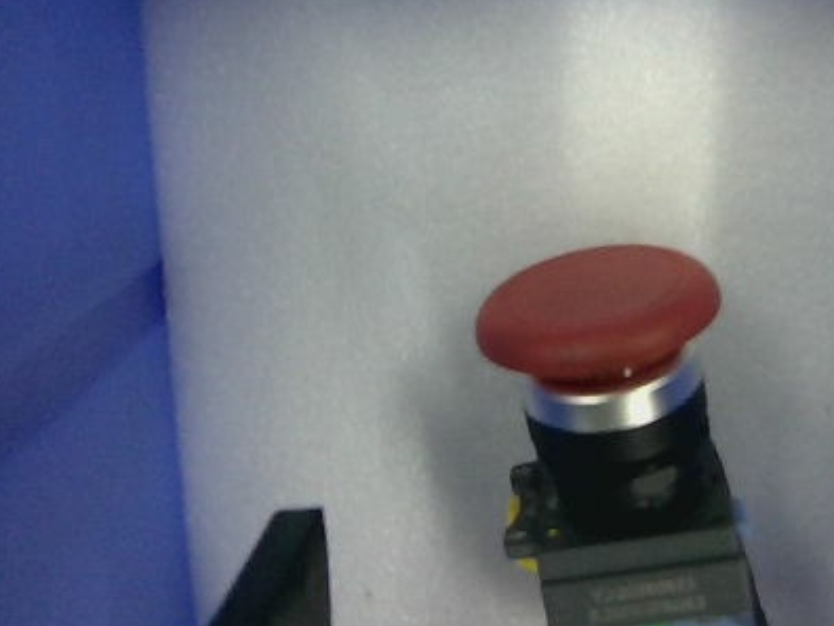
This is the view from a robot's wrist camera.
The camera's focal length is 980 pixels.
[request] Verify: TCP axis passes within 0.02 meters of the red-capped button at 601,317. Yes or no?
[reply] No
